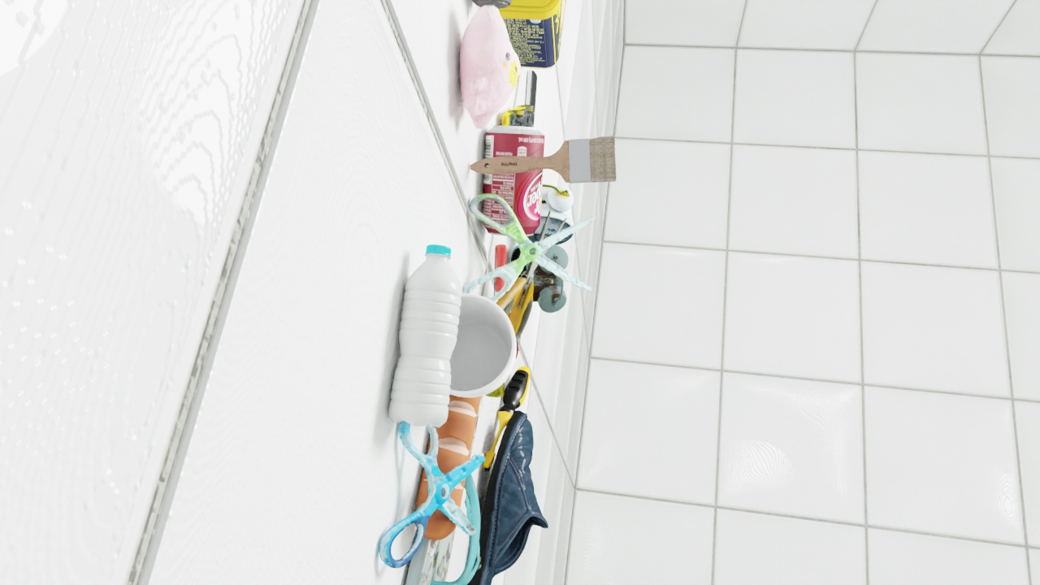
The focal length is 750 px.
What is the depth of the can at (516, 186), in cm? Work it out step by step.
Opposite edges: (532, 127), (526, 234)
Actual size ~ 11.5 cm
Size in pixels = sqrt((532 - 526)**2 + (234 - 127)**2) = 107 px
Depth = focal length * actual size / size in pixels = 750 * 11.5 / 107 = 80.6 cm
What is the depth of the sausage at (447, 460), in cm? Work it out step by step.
Opposite edges: (459, 397), (431, 540)
Actual size ~ 13.1 cm
Size in pixels = sqrt((459 - 431)**2 + (540 - 397)**2) = 146 px
Depth = focal length * actual size / size in pixels = 750 * 13.1 / 146 = 67.3 cm
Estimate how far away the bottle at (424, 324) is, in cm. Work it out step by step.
Opposite edges: (438, 244), (416, 425)
Actual size ~ 13.8 cm
Size in pixels = sqrt((438 - 416)**2 + (425 - 244)**2) = 182 px
Depth = focal length * actual size / size in pixels = 750 * 13.8 / 182 = 56.9 cm
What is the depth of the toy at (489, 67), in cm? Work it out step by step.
Opposite edges: (488, 5), (488, 127)
Actual size ~ 11.0 cm
Size in pixels = 127 - 5 = 122 px
Depth = focal length * actual size / size in pixels = 750 * 11.0 / 122 = 67.6 cm
